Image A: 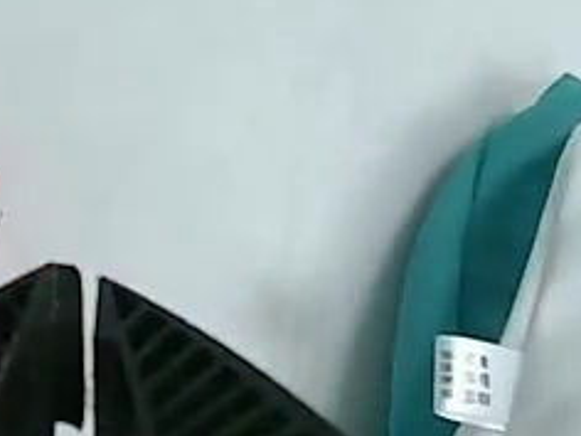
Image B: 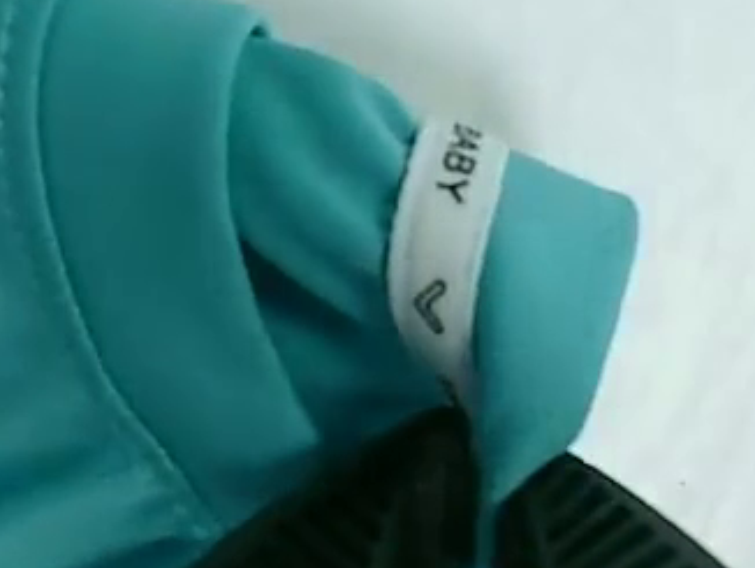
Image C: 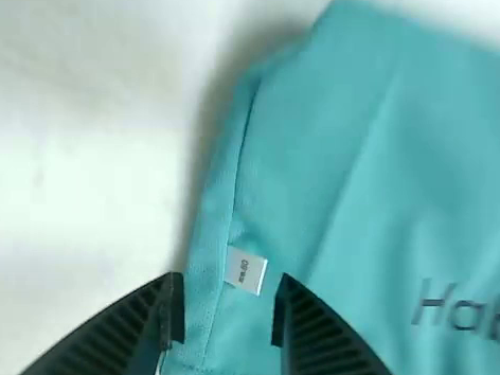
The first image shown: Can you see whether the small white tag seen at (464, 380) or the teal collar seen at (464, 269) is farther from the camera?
The teal collar.
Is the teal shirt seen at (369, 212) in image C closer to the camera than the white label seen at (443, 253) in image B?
No.
